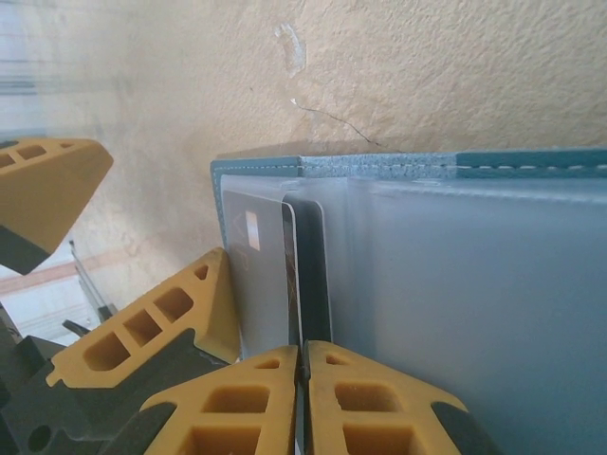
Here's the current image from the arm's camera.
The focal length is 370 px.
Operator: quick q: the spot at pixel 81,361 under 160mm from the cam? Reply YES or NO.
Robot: YES
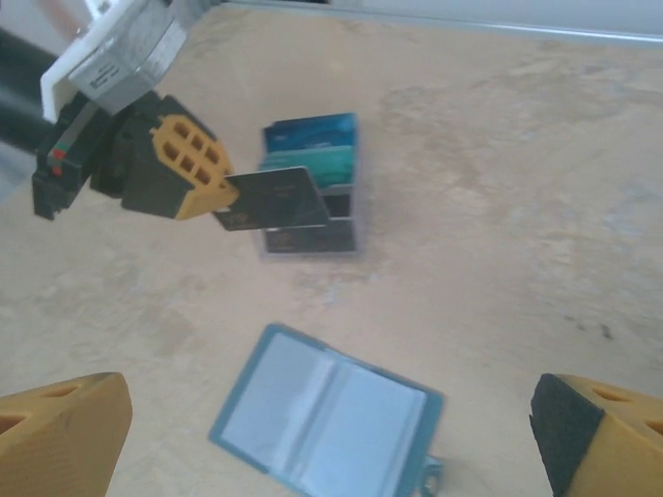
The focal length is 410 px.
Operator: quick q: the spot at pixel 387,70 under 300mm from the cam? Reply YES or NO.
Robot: NO
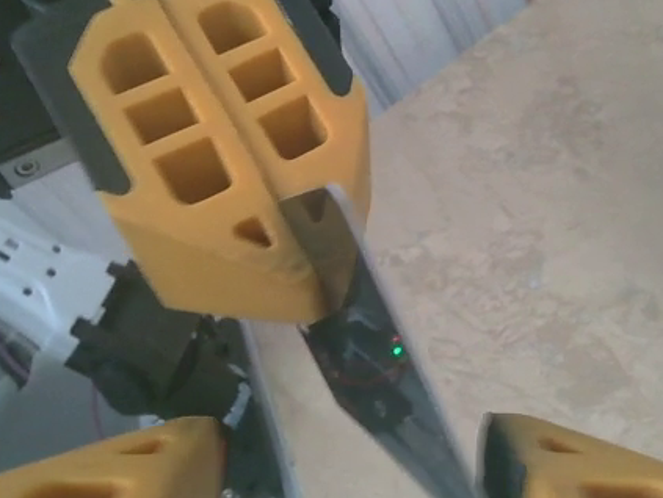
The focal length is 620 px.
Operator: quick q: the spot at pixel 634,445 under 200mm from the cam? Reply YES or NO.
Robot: NO
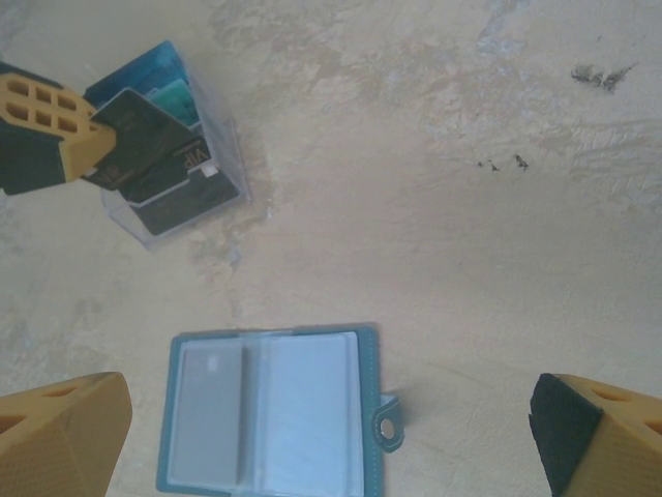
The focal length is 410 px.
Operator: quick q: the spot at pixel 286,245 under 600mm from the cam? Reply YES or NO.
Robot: YES
